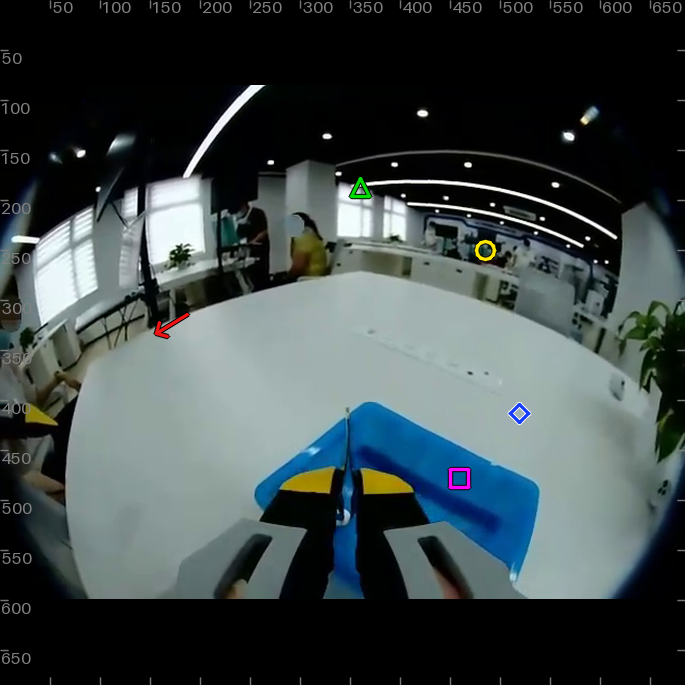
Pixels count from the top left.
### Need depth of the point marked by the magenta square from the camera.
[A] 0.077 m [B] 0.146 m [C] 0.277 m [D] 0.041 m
[B]

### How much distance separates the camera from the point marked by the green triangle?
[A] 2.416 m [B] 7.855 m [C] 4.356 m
[C]

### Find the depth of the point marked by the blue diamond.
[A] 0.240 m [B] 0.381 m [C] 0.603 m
[A]

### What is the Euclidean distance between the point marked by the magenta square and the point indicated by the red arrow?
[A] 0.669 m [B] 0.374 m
[A]

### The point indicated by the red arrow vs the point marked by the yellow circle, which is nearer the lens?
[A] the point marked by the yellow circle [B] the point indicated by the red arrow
[B]

